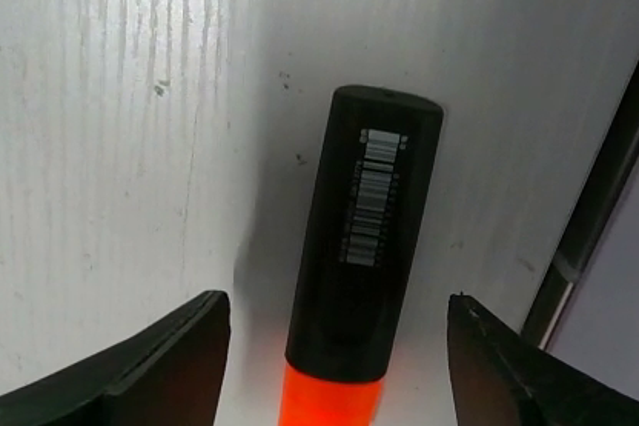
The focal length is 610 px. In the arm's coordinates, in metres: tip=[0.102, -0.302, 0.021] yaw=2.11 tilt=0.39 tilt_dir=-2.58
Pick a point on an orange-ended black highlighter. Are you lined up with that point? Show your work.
Orange-ended black highlighter: pixel (366, 226)
Going straight down, the gripper lands at: (335, 307)
Error right in the image ≈ 0.008 m
Error up in the image ≈ 0.023 m
Image right, in the arm's axes = (cos(yaw), sin(yaw)) = (cos(2.11), sin(2.11)) = (-0.513, 0.858)
Image up, in the arm's axes = (-sin(yaw), cos(yaw)) = (-0.858, -0.513)
Move = error right × image right + error up × image up = 0.008 × (-0.513, 0.858) + 0.023 × (-0.858, -0.513) = (-0.024, -0.005) m
Goal = tip + move = (0.102, -0.302) + (-0.024, -0.005) = (0.078, -0.307) m
Length of the move = √((-0.024)² + (-0.005)²) = 0.025 m
Lined up (within 0.02 m)? 0.025 ≥ 0.02, so no
